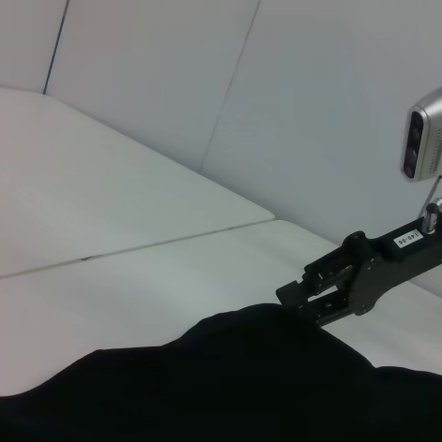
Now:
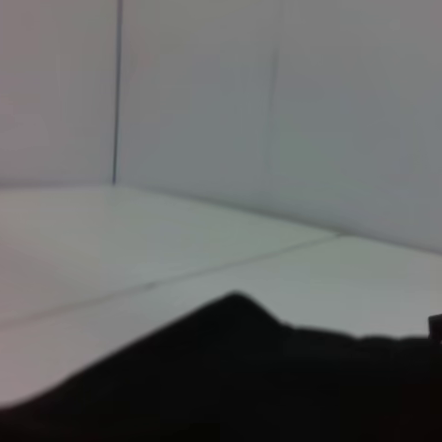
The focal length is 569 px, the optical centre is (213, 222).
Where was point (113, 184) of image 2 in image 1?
[44, 98]
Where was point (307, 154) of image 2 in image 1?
[264, 126]
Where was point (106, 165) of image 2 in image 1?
[38, 74]
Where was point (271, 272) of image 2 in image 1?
[212, 259]
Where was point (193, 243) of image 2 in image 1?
[131, 204]
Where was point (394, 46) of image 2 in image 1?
[383, 41]
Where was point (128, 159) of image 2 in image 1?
[65, 74]
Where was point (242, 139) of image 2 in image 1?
[198, 91]
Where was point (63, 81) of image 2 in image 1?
out of view
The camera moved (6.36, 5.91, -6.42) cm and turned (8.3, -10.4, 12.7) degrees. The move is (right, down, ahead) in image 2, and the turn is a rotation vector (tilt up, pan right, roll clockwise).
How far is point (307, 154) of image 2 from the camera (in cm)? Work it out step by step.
In image 1: (264, 126)
Lens distortion: small
Corrected for the turn = (264, 126) rotated by (-8.3, 10.4, -12.7) degrees = (355, 187)
Shift in x = 355 - 307 = 48 px
Pixels from centre = 355 - 213 = 142 px
Depth = (focal length * move right - pixels from centre * move ahead) / shift = (569 * 6.36 - 142 * (-6.42)) / 48 = (3618.84 - (-911.64)) / 48 = 4530.48 / 48 = 94.4 cm
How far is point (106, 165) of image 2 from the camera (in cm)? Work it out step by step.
In image 1: (38, 74)
Lens distortion: small
Corrected for the turn = (38, 74) rotated by (-8.3, 10.4, -12.7) degrees = (131, 191)
Shift in y = 191 - 165 = 26 px
Pixels from centre = 191 - 222 = -31 px
Depth = (focal length * move down - pixels from centre * move ahead) / shift = (569 * 5.91 - (-31) * (-6.42)) / 26 = (3362.79 - 199.02) / 26 = 3163.77 / 26 = 121.7 cm
